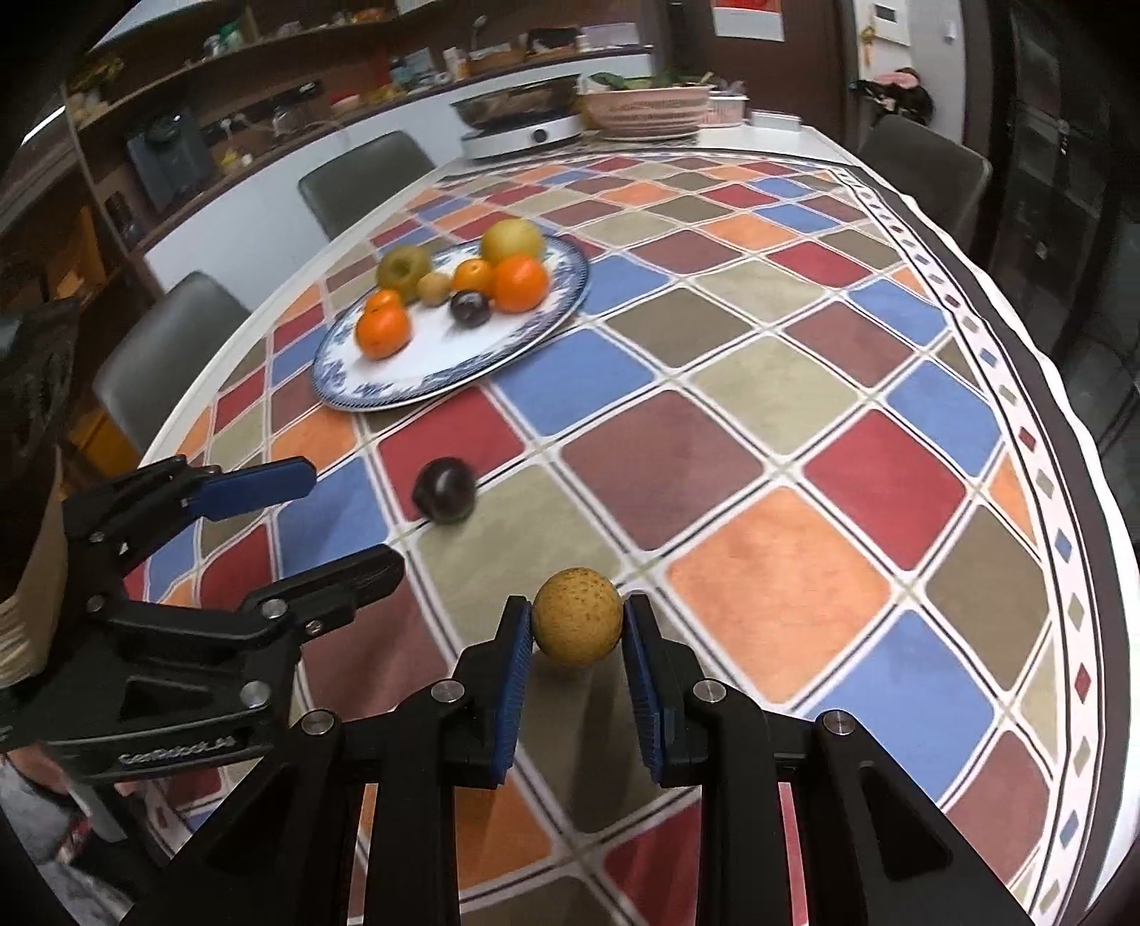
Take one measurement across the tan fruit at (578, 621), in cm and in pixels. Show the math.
Actual size: about 2.8 cm
Opposite edges: (578, 567), (578, 669)
Size in pixels = 669 - 567 = 102 px
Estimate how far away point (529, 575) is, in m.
0.169
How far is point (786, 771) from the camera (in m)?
0.063
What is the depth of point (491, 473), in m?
0.202
